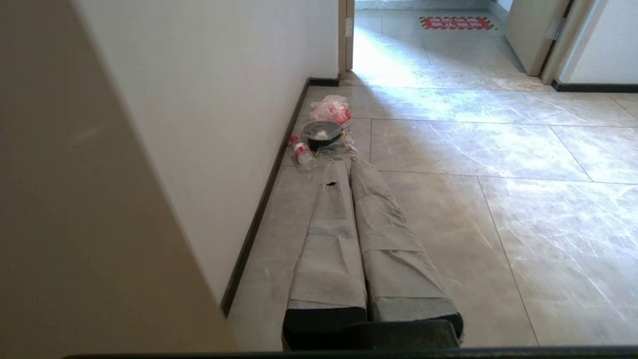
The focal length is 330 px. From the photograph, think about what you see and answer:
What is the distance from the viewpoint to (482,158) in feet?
4.310

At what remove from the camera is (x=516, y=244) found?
38.56 inches

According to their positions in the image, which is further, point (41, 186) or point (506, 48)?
point (506, 48)

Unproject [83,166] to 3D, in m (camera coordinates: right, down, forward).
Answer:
(-0.143, -0.011, 0.196)

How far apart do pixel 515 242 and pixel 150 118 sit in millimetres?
1025

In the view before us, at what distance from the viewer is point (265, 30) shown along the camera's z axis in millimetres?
1055

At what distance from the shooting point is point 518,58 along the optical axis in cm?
213.2

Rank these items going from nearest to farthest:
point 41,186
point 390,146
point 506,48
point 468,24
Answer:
point 41,186, point 390,146, point 506,48, point 468,24

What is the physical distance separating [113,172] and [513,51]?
2670 mm

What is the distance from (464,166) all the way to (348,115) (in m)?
0.550

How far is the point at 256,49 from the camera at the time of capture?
981mm

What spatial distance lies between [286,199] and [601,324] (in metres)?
0.934

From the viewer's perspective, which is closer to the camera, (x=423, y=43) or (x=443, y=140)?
(x=443, y=140)

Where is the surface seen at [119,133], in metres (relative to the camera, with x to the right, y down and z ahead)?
(-0.140, -0.036, 0.227)

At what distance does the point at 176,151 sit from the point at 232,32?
38.2cm

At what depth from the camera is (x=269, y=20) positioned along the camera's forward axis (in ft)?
3.551

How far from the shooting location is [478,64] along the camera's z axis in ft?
6.833

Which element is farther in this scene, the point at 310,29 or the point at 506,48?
the point at 506,48

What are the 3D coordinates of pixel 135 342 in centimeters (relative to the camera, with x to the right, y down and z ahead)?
(-14.2, 12.2, 24.9)

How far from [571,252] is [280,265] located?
85.8cm

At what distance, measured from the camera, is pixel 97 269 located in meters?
0.209

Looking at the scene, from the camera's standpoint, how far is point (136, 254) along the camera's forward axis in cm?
24.8

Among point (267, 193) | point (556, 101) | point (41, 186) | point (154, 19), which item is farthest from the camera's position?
point (556, 101)
